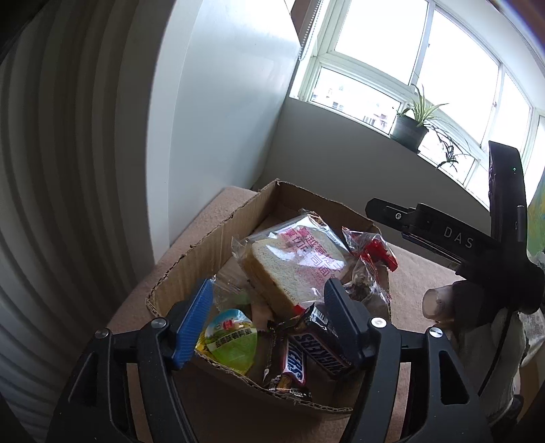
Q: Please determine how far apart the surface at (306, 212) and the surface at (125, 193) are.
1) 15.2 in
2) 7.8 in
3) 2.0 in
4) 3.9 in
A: 2)
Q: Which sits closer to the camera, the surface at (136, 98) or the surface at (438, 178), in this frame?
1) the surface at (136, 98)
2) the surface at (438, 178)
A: 1)
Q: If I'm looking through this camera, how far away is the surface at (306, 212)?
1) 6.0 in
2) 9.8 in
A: 2)
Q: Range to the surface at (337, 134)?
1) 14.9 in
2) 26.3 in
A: 2)
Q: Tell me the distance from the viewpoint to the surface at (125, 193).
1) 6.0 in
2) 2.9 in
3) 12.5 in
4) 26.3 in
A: 1)
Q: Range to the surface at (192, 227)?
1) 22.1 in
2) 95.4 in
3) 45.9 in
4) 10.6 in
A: 4)
